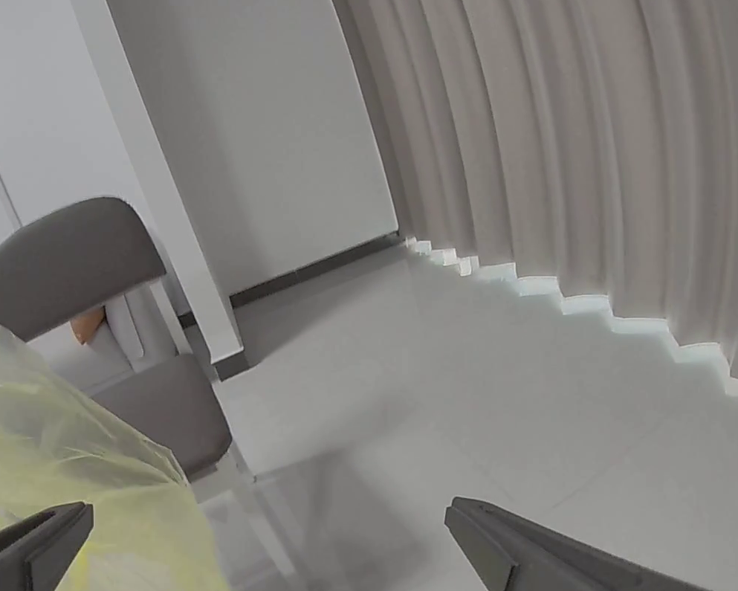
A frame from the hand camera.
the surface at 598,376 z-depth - 40.5 inches.
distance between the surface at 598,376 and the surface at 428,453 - 20.8 inches.
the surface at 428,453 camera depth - 36.5 inches.
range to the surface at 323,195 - 83.9 inches.
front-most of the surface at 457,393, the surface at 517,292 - The surface at 457,393.
